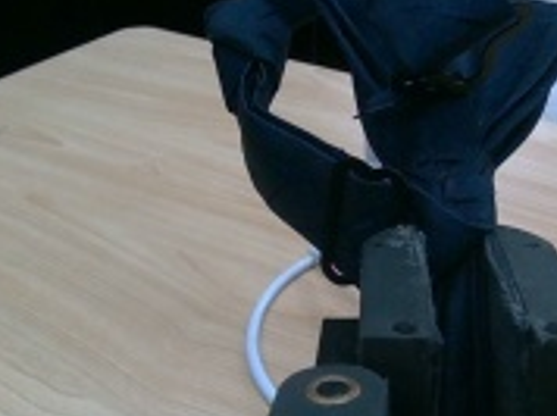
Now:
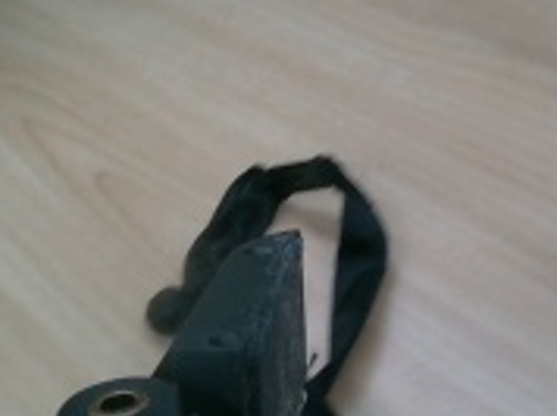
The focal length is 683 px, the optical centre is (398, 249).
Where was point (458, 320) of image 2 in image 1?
out of view
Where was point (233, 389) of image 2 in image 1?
on the gripper
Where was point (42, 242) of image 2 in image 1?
out of view
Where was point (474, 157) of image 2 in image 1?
out of view
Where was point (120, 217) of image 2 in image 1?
out of view
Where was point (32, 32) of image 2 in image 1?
out of view
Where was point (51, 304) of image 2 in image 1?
out of view
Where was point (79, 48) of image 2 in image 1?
out of view
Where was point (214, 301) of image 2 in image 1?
on the gripper
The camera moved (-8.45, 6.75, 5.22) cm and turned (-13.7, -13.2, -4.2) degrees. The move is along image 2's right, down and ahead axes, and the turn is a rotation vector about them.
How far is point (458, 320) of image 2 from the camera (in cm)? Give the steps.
In image 1: out of view, so can't triangulate
Estimated depth ≈ 18.0 cm
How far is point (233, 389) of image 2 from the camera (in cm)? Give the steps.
In image 1: it moves with the camera, so can't triangulate
Estimated depth ≈ 7.1 cm
